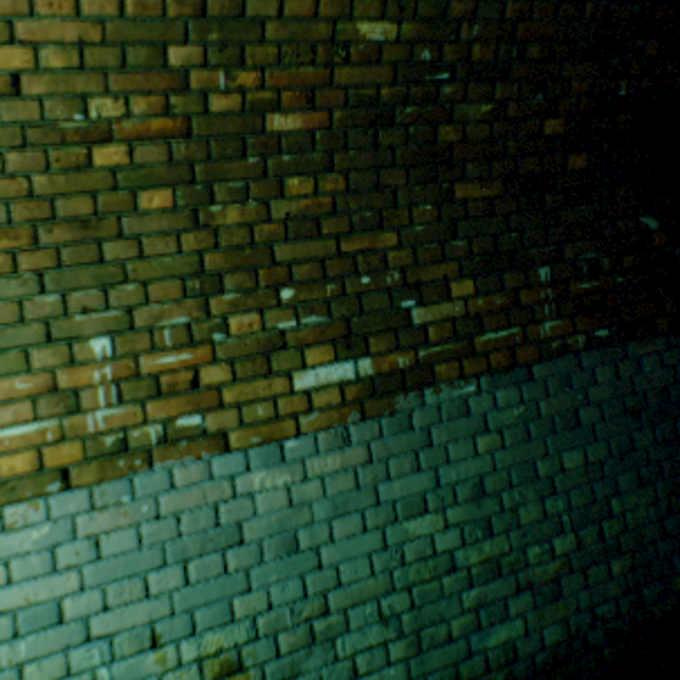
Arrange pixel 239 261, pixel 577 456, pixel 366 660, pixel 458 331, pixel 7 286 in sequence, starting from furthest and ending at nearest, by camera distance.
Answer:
pixel 577 456, pixel 458 331, pixel 366 660, pixel 239 261, pixel 7 286

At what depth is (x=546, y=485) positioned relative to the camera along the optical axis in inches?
143

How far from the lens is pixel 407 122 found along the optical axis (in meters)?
3.20

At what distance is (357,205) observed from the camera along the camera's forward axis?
3206 millimetres

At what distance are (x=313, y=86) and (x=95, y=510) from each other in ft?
6.26

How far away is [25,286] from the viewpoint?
267cm

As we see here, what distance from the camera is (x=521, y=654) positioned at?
3.52 m

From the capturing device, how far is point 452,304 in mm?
3458

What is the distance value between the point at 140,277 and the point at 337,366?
946 millimetres

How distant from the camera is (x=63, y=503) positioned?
2.75 m

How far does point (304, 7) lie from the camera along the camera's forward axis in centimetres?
276

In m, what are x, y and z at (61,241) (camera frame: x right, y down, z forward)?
(-1.07, -0.39, 2.70)

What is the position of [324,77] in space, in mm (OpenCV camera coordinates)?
(-67, -1125, 2947)

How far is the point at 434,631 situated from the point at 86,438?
1.74 m

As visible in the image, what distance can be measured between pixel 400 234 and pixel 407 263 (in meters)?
0.14

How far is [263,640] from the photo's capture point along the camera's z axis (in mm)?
3044

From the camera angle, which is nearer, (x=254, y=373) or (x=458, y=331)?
(x=254, y=373)

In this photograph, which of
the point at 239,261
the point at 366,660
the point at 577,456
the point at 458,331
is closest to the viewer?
the point at 239,261

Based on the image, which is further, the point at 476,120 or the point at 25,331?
the point at 476,120

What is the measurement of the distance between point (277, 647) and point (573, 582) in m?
1.50

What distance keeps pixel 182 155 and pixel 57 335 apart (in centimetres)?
86

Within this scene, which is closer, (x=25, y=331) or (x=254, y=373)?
(x=25, y=331)

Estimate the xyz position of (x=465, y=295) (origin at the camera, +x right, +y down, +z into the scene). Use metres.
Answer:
(0.60, -0.23, 3.49)
